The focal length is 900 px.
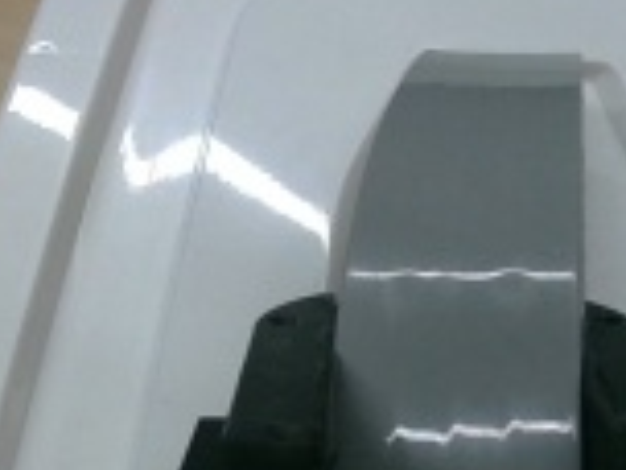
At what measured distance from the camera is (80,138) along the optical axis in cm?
16.5

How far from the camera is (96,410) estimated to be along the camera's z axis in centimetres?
14.3

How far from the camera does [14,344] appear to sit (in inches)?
5.60

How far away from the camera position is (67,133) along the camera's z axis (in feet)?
0.539

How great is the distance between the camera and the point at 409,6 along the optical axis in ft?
0.561

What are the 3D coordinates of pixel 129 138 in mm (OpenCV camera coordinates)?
(-34, -18, 172)

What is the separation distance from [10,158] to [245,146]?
41mm

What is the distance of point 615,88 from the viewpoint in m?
0.153

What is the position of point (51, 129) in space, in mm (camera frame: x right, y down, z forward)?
(-46, -18, 165)

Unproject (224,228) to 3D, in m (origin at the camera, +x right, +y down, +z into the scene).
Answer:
(-0.015, -0.001, 0.160)

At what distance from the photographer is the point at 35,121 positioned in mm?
167

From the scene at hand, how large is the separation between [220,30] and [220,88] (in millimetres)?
14

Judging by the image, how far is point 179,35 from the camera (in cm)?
18.2

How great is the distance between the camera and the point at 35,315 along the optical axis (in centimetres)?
14.7
